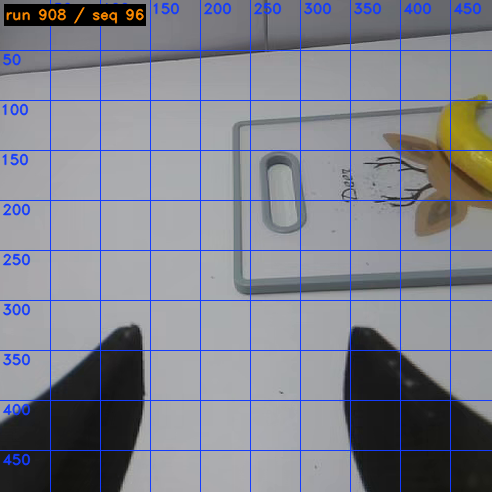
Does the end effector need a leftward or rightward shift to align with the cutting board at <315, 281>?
right
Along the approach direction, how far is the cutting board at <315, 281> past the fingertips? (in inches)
10.7 inches
